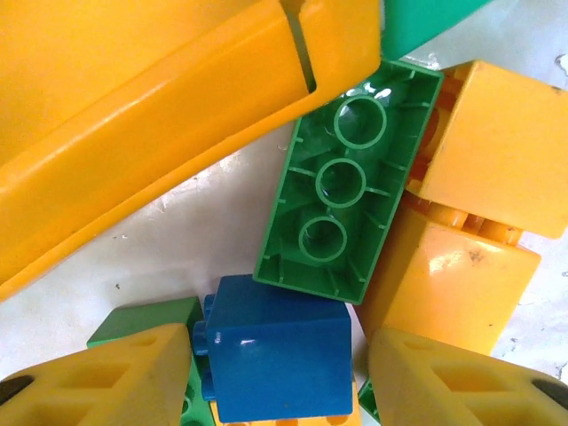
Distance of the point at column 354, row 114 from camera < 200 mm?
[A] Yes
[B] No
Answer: A
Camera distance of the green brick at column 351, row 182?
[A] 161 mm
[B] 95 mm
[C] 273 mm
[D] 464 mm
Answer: B
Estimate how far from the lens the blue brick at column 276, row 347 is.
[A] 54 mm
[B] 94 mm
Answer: B
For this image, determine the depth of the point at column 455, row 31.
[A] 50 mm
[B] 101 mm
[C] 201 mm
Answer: B
